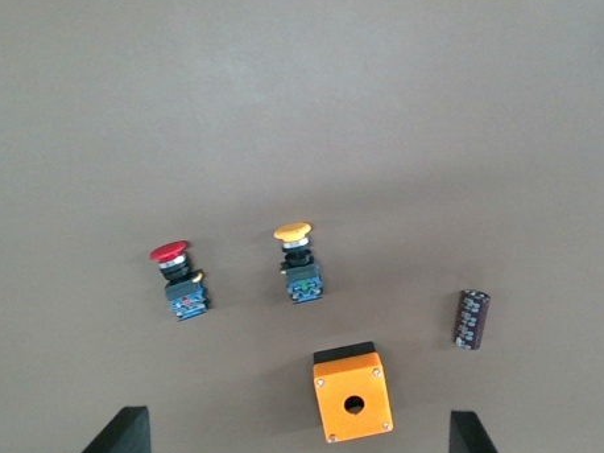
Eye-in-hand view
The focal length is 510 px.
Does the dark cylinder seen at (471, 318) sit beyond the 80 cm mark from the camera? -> No
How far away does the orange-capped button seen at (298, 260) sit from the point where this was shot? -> 53.4 cm
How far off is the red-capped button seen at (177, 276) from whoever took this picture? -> 53.6 cm
